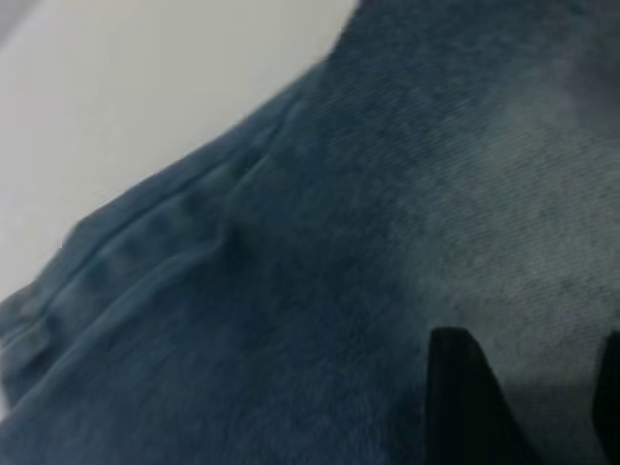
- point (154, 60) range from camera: 22.6 cm
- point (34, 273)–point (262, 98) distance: 9.9 cm
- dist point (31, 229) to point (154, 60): 7.7 cm
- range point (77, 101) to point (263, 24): 7.7 cm
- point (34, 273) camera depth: 20.7 cm
